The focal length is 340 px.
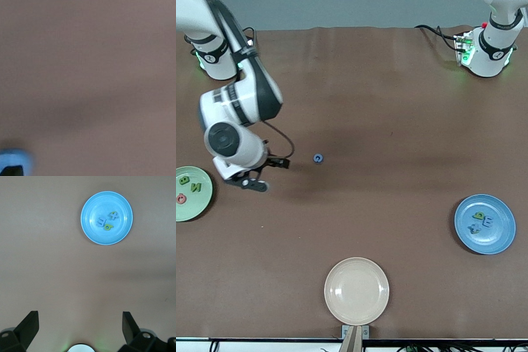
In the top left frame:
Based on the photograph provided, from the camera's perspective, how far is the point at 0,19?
0.267 metres

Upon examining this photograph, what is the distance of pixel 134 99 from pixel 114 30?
64mm

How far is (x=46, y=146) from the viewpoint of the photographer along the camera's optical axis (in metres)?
0.316

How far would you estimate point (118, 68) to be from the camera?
278 mm

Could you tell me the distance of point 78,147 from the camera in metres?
0.315

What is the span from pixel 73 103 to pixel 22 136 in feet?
0.181

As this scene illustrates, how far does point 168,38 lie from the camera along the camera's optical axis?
0.263 m

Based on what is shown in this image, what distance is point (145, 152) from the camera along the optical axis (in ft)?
1.027

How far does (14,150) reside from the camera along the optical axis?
1.043 ft

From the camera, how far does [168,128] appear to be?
0.300 metres

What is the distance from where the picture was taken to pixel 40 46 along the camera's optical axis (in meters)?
0.274

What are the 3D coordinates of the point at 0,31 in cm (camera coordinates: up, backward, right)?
(4.4, -27.1, -6.6)

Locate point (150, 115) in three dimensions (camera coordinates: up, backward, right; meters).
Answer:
(-0.024, -0.295, 0.055)

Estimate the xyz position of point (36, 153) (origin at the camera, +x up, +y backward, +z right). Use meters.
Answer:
(-0.057, -0.320, -0.043)

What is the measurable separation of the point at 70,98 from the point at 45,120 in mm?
30

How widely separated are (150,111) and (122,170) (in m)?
0.066
